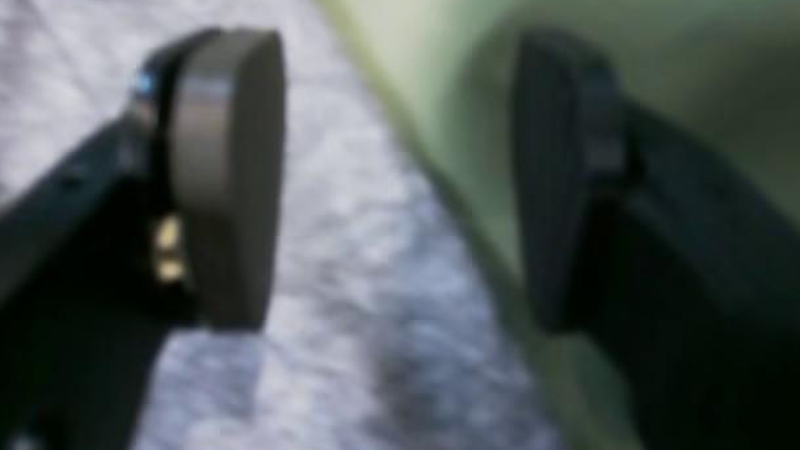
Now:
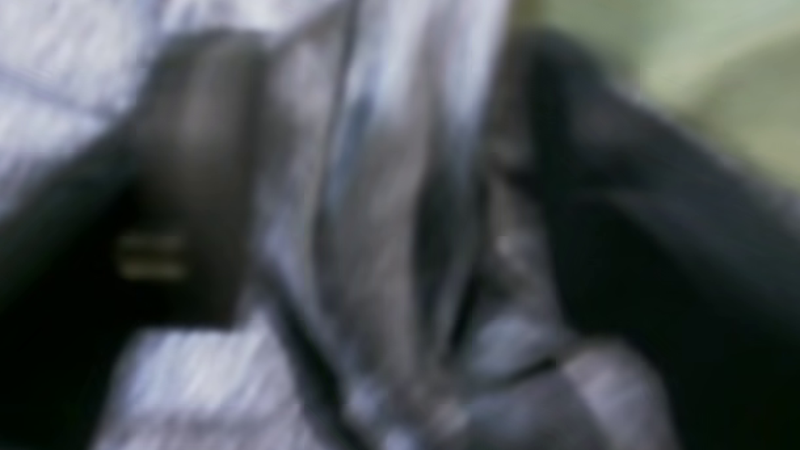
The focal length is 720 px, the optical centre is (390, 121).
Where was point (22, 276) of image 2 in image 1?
on the gripper
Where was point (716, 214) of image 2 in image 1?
on the gripper
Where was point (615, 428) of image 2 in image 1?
out of view
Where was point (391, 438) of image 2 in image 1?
out of view
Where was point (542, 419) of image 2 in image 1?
out of view
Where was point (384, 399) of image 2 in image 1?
out of view
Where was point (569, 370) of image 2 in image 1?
out of view
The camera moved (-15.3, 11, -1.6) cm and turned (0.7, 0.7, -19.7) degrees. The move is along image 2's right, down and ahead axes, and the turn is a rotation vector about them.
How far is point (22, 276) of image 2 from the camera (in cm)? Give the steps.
In image 1: it moves with the camera, so can't triangulate
Depth by eye ≈ 6.5 cm
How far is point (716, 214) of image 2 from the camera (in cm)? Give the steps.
In image 1: it moves with the camera, so can't triangulate
Depth by eye ≈ 7.2 cm
